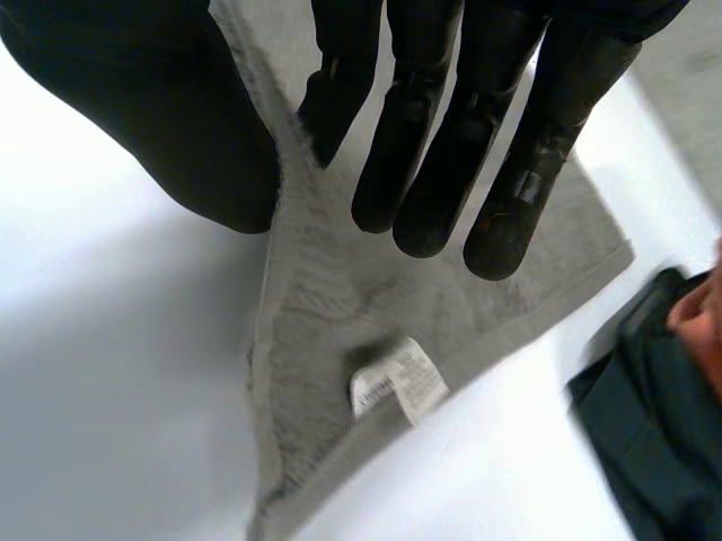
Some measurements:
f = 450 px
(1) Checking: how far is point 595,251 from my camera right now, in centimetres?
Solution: About 36.4 centimetres.
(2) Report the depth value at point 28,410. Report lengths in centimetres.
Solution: About 13.8 centimetres.
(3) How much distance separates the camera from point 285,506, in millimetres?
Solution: About 169 millimetres.
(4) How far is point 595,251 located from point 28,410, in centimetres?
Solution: About 37.9 centimetres.
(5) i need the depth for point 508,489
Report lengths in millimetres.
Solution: About 228 millimetres.
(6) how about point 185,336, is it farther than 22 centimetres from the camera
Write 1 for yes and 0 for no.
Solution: 0
